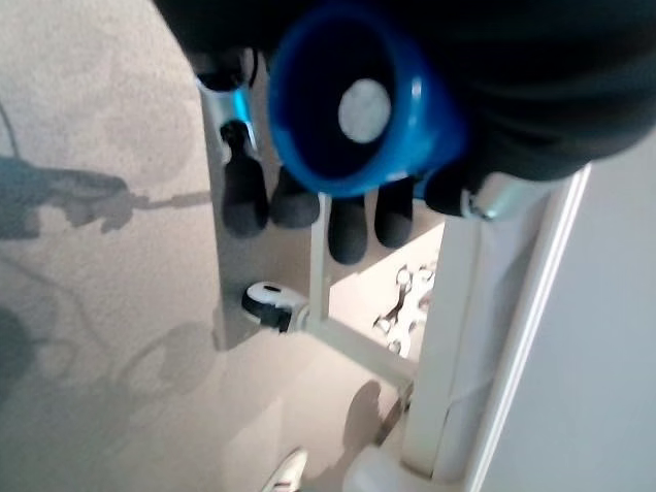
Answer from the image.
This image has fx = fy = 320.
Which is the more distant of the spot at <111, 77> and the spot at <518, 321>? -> the spot at <111, 77>
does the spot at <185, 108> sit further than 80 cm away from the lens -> no
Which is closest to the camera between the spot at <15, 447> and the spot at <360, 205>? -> the spot at <360, 205>
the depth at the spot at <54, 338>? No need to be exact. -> approximately 47 cm
